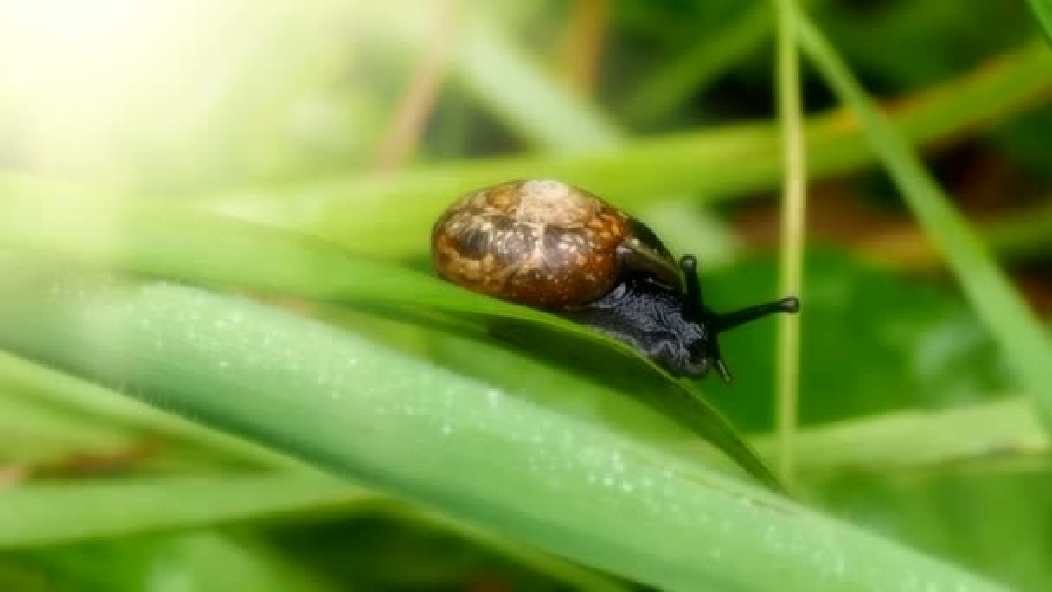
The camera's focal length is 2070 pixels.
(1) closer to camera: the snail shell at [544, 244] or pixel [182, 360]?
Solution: pixel [182, 360]
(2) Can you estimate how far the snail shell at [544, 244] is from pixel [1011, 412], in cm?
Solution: approx. 3.7 centimeters
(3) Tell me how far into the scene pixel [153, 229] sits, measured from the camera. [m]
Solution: approx. 0.095 meters
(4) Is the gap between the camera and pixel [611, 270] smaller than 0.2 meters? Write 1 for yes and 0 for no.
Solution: 1
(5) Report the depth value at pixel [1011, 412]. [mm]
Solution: approx. 137 millimeters
